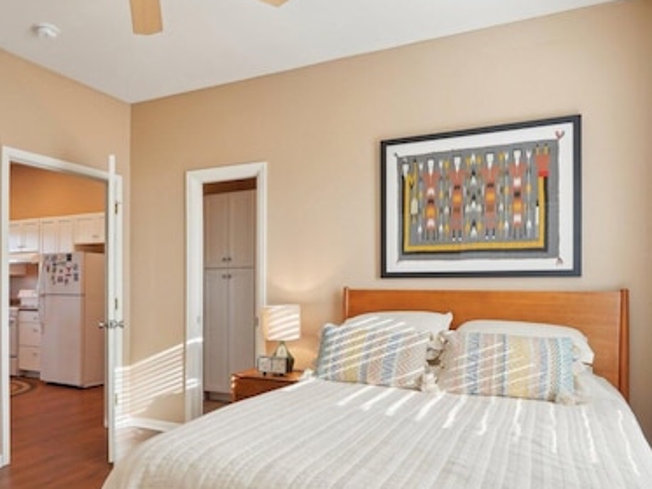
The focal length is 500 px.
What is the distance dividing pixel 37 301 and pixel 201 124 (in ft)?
12.3

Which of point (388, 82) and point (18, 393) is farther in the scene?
point (18, 393)

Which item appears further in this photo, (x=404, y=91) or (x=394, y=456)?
(x=404, y=91)

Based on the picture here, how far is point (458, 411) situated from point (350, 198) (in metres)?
1.81

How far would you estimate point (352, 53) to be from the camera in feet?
11.4

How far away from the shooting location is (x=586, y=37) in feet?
9.70

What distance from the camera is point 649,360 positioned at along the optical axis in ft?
8.81

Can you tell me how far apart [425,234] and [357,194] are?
0.54 metres

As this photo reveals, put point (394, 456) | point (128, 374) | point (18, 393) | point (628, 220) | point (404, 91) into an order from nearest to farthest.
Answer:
point (394, 456), point (628, 220), point (404, 91), point (128, 374), point (18, 393)

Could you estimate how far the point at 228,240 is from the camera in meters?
4.96

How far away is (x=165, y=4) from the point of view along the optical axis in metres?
2.83

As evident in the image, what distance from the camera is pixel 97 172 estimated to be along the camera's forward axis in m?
3.88

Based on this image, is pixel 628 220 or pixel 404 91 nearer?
pixel 628 220

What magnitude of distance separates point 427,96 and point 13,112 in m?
2.73

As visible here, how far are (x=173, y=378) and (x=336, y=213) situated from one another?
6.19ft

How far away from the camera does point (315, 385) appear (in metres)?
2.41

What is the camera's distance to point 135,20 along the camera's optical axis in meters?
2.37

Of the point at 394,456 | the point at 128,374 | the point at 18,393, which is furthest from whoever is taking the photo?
the point at 18,393

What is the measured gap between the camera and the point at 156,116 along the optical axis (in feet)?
13.8

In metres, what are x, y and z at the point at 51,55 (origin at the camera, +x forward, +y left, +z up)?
(3.39, 1.85, 1.26)

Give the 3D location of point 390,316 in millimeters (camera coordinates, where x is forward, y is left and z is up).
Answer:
(2879, -363, -423)

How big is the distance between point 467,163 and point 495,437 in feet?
6.23

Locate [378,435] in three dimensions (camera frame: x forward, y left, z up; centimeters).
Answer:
(159, -17, -62)
